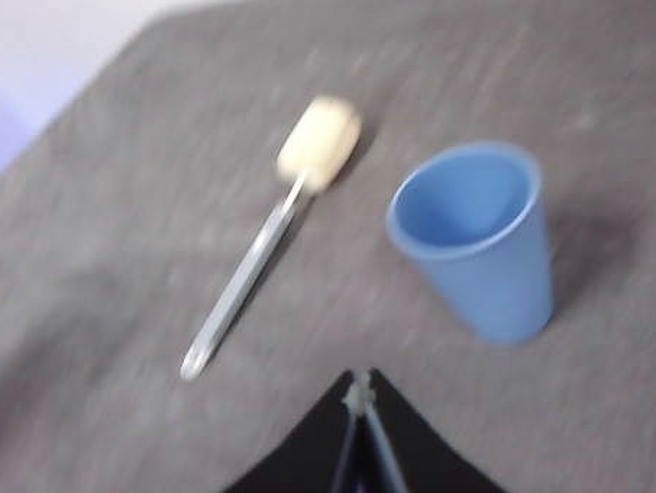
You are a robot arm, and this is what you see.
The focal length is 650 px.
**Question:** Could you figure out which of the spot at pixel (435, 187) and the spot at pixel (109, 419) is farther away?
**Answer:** the spot at pixel (109, 419)

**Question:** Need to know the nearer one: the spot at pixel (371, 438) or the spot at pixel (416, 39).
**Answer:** the spot at pixel (371, 438)

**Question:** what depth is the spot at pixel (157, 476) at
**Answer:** 45.2 centimeters

